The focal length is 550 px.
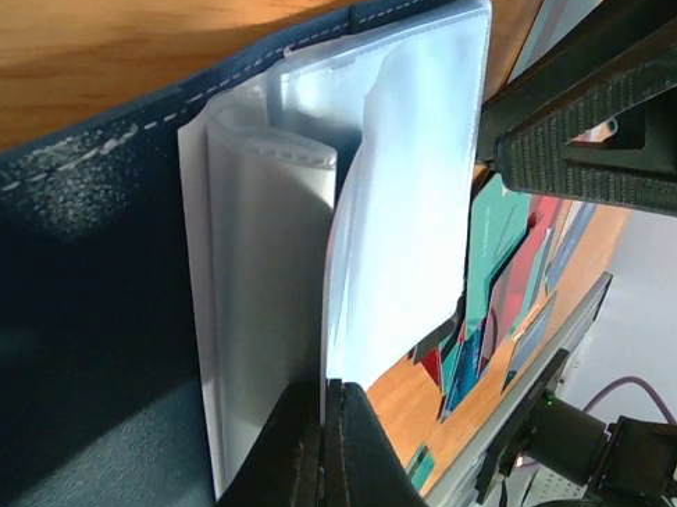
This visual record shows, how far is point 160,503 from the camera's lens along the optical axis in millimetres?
119

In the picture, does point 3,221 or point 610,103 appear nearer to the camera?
point 3,221

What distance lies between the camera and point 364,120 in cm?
10.9

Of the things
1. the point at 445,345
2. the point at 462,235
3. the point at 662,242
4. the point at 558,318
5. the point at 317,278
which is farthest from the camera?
the point at 662,242

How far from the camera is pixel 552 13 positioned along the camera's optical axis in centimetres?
18.7

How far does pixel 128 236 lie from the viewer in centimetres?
8.1

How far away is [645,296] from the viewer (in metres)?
0.743

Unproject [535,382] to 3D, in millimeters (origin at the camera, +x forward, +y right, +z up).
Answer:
(523, 184, -120)

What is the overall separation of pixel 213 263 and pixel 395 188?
1.98 inches

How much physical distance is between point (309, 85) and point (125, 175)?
3.6 cm

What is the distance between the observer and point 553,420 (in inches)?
20.07

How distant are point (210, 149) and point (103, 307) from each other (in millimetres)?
30

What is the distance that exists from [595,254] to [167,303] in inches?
20.97

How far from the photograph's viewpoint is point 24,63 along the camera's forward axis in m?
0.061

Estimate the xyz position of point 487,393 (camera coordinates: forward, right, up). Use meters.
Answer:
(0.369, 0.098, -0.092)

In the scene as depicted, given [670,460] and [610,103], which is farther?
[670,460]

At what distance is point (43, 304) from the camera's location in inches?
2.95

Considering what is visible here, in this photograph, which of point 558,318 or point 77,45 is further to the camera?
point 558,318

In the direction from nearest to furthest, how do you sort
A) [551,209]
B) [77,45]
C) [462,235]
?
1. [77,45]
2. [462,235]
3. [551,209]

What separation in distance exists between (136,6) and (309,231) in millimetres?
42

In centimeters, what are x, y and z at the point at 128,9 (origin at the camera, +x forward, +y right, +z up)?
(6.8, -2.7, 3.2)

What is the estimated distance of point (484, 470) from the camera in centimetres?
46.2

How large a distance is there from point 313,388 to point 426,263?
0.245 feet
